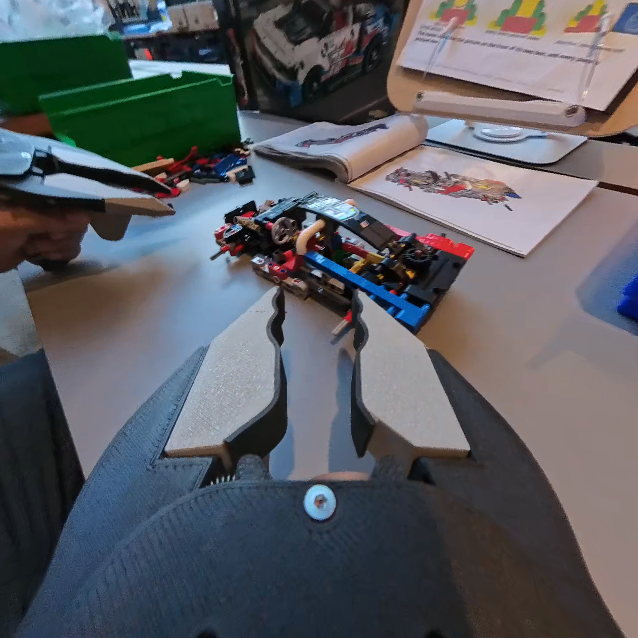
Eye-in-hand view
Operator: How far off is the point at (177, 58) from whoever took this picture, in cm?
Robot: Approximately 307.6 cm
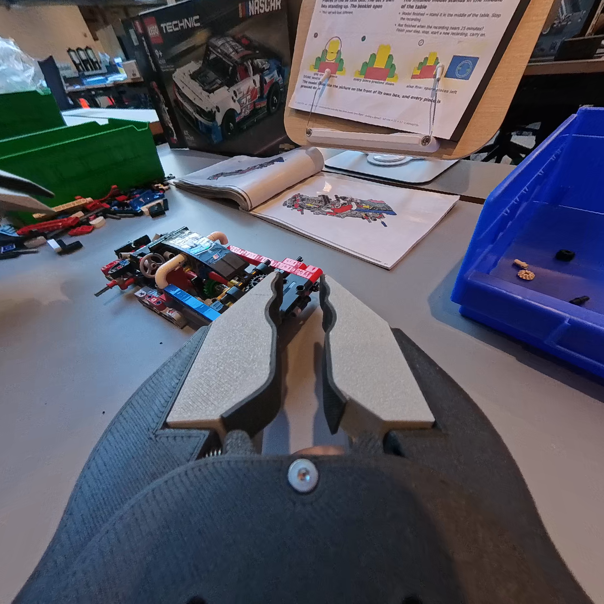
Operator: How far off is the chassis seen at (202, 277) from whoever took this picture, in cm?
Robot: Approximately 23.7 cm
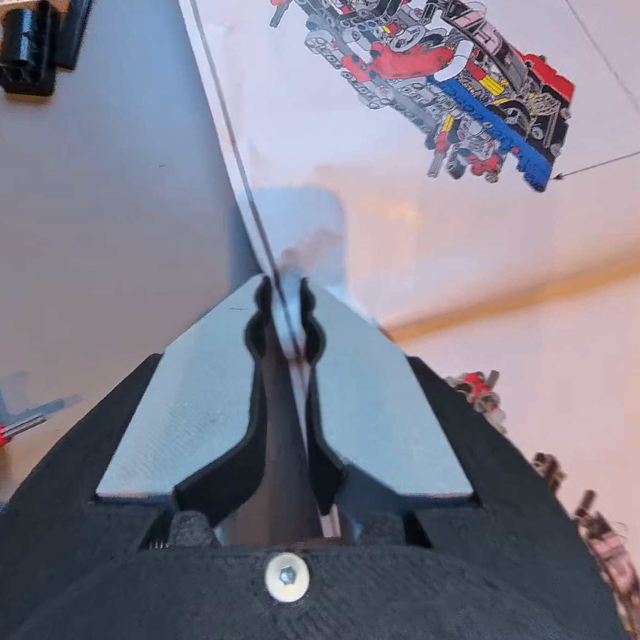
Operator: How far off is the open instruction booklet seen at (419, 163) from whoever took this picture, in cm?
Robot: Approximately 14.0 cm
